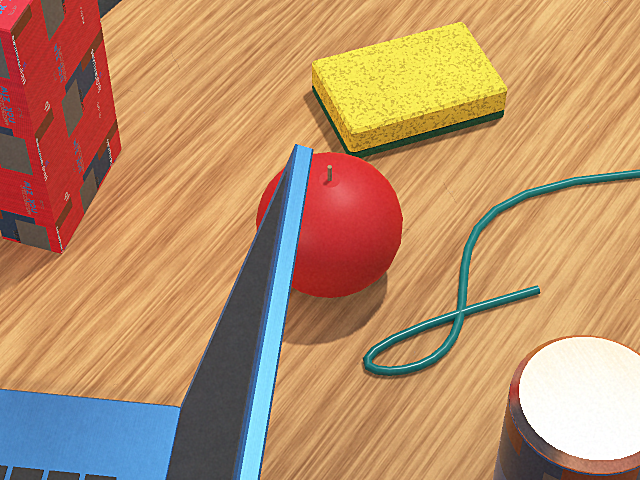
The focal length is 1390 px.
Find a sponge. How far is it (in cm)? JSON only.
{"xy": [408, 90], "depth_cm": 87.0}
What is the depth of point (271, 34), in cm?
94.3
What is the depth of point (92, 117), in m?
0.81
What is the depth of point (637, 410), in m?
0.62
